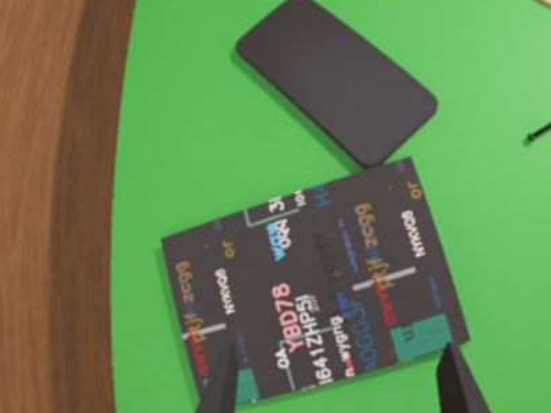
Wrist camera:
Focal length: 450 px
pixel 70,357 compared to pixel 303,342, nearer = pixel 303,342
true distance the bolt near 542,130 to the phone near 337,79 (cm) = 14.9
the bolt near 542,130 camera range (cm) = 27.2
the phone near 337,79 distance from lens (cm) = 31.2
